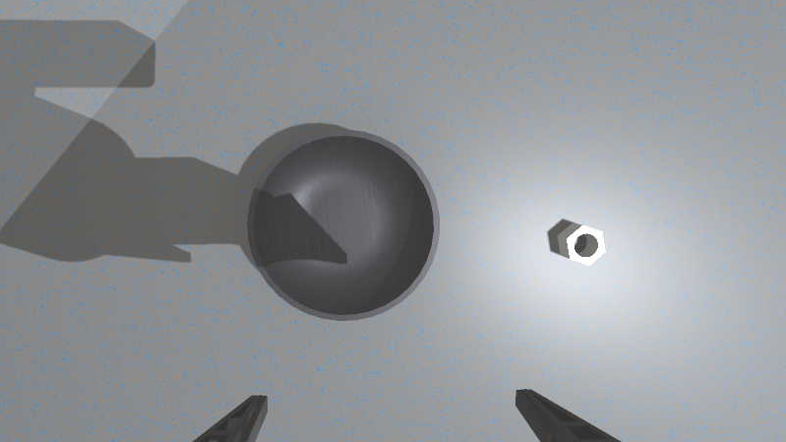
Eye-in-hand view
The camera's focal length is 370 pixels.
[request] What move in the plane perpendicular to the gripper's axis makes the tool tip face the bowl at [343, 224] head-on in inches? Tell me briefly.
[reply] It needs 0.7 inches left and 1.6 inches up.
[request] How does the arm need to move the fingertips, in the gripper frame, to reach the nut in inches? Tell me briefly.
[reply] Shift 4.6 inches right, 1.1 inches up and 3.7 inches forward.
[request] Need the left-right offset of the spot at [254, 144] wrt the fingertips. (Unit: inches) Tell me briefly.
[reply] Looks like 2.7 inches left.
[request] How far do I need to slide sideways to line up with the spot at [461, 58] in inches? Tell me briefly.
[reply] It comes to 1.8 inches right.
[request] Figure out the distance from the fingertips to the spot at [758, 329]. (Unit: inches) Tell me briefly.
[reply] I'd put it at 9.4 inches.
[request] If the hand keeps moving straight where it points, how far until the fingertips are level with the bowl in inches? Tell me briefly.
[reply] It's 3.8 inches.
